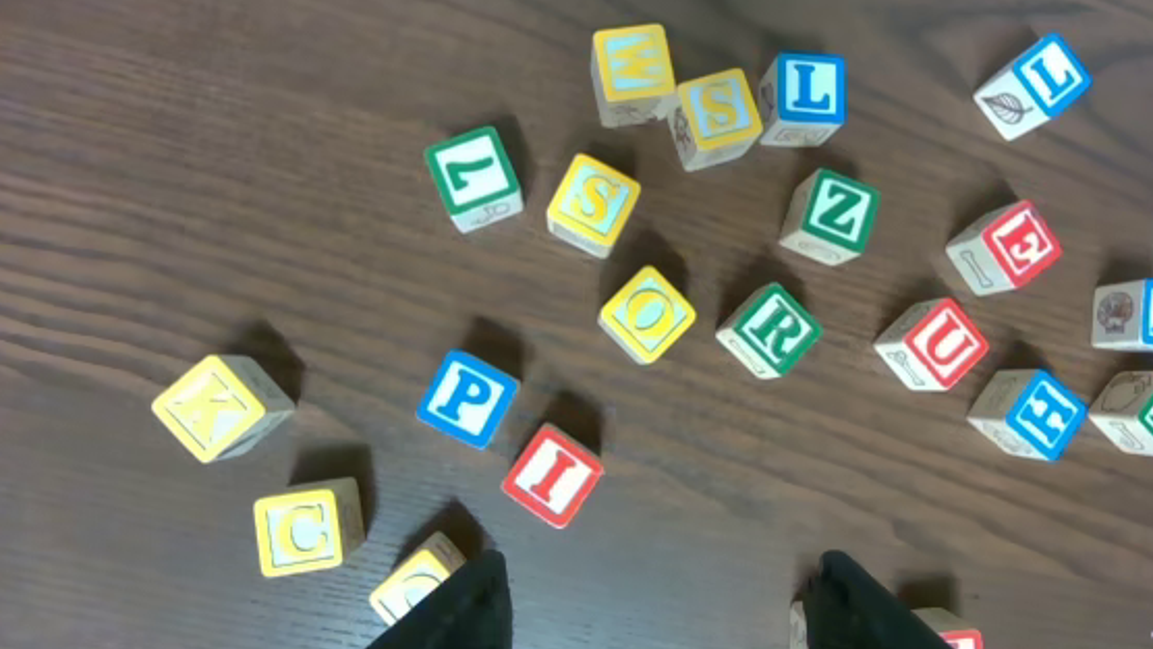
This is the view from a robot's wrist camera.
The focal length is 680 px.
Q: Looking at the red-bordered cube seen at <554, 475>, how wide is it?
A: 3.0 cm
